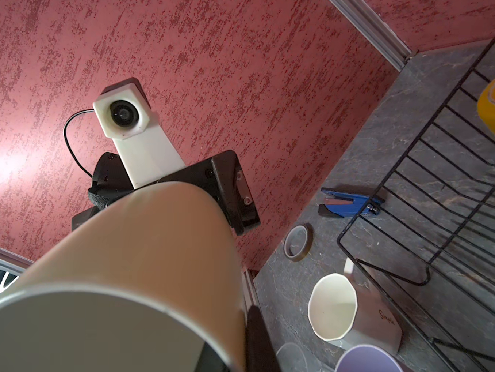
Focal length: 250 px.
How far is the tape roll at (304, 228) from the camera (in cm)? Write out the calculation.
True size ≈ 9.3 cm
Edge pixels: (298, 225), (298, 261)
Size in pixels = 261 − 225 = 36 px
Distance = focal length × true size ÷ size in pixels = 250 × 9.3 ÷ 36 = 64.6 cm
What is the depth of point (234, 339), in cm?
6.8
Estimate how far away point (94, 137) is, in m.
0.637
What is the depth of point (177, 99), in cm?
63.6
